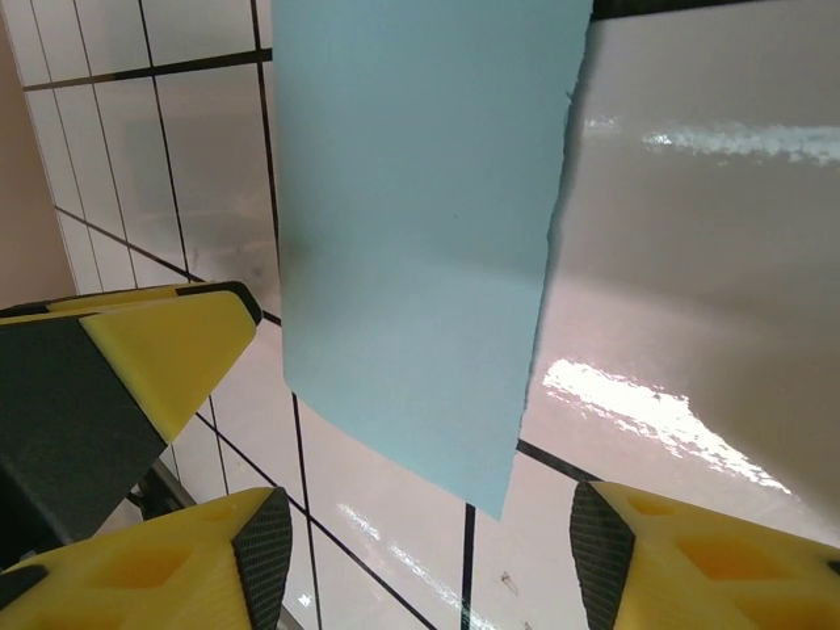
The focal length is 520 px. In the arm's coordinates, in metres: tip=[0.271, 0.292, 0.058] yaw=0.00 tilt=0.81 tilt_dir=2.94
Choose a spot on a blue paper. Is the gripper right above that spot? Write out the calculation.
Blue paper: pixel (424, 108)
Spot straight below the gripper: (572, 418)
Gap right in the image: about -0.044 m
Gap up in the image: about 0.072 m
Image right, in the arm's axes = (cos(yaw), sin(yaw)) = (cos(0.00), sin(0.00)) = (1.000, 0.000)
Image up, in the arm's axes = (-sin(yaw), cos(yaw)) = (0.000, 1.000)
Move = gap right * image right + gap up * image up = -0.044 * (1.000, 0.000) + 0.072 * (0.000, 1.000) = (-0.044, 0.072) m
New position = tip + move = (0.271, 0.292) + (-0.044, 0.072) = (0.227, 0.364) m
Distance to move = sqrt((-0.044)^2 + 0.072^2) = 0.084 m
Lined up (within 0.02 m)? 0.084 >= 0.02, so no
